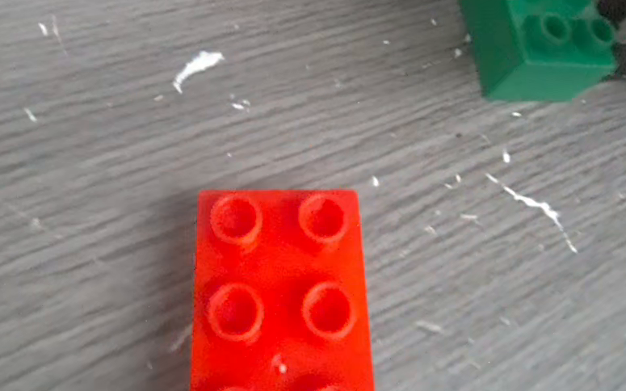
The estimated depth of the dark green brick at pixel column 538, row 28 from the camera is 15.2 centimetres.
The depth of the red brick at pixel column 279, row 376 is 8.6 centimetres.
Of the surface at column 492, row 97 and the surface at column 399, row 361, the shallower in depth is the surface at column 399, row 361.
